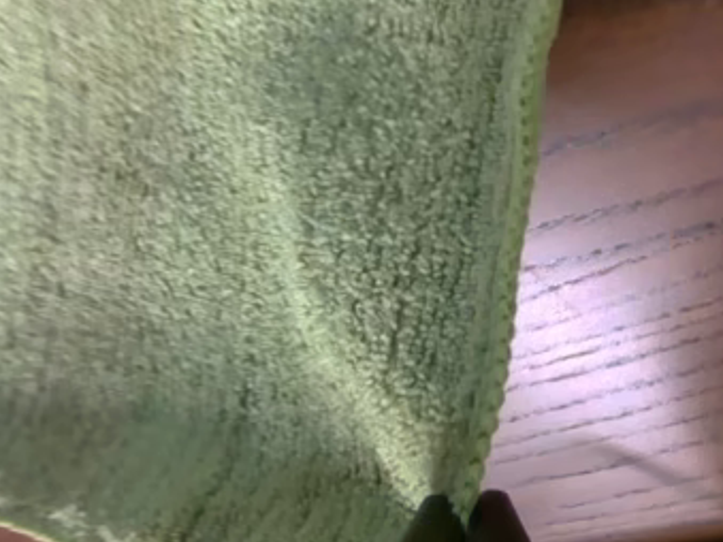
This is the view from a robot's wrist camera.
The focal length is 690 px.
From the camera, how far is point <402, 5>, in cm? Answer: 15.2cm
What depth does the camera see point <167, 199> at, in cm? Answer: 19.0cm
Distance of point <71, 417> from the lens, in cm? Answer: 22.6cm
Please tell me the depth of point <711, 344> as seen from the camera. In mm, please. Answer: 162mm
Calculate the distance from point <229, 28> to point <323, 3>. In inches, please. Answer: 1.0in
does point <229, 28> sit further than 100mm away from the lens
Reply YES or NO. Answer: YES
